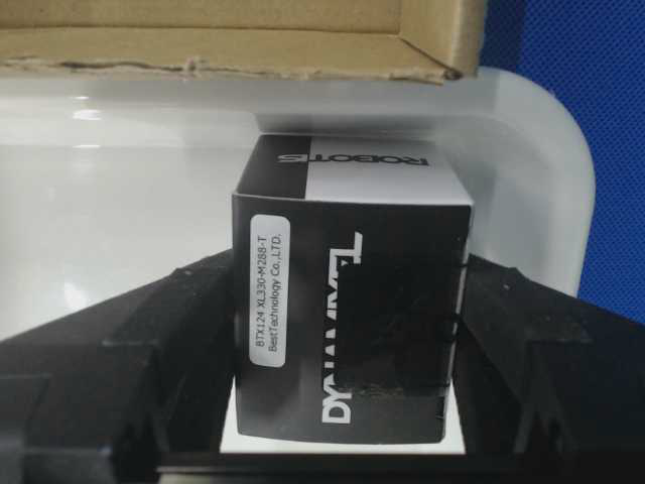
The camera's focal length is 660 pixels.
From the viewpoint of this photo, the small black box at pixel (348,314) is 0.132 m away.
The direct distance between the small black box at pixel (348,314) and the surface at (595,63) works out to 0.099 m.
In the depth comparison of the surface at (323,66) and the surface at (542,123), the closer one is the surface at (323,66).
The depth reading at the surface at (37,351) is 0.088 m.
